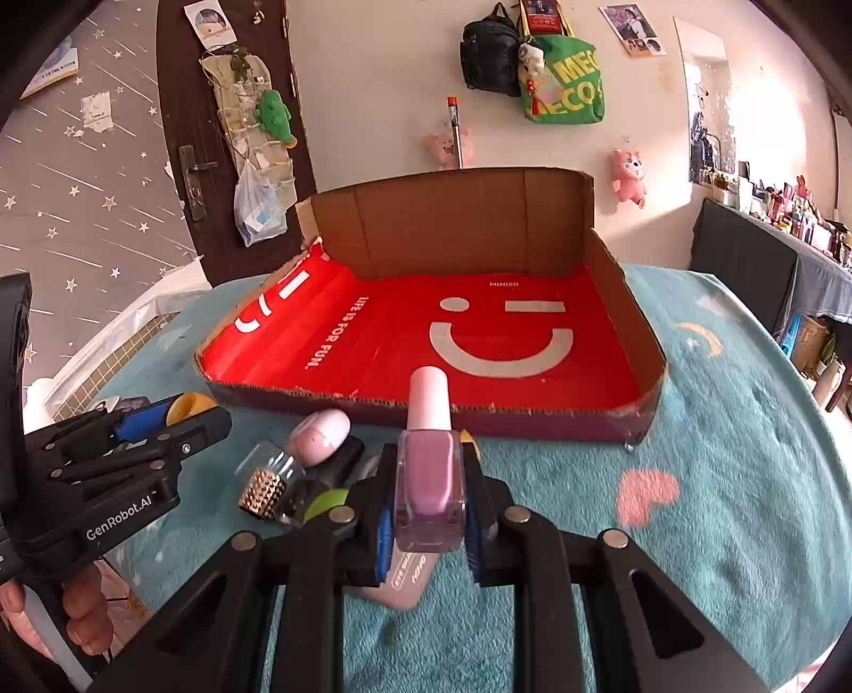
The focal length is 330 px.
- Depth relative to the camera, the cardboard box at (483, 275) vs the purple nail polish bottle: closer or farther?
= farther
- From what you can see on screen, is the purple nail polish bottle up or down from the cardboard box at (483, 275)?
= down
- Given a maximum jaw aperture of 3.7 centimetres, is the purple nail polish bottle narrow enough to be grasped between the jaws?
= yes
